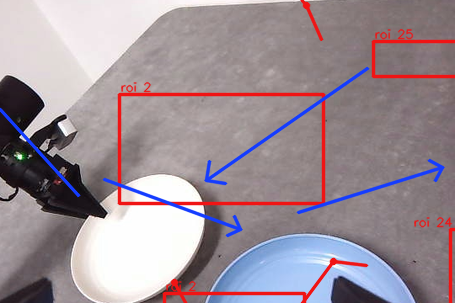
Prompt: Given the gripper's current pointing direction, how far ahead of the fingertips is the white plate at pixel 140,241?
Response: 35.4cm

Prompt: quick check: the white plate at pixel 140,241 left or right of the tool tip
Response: left

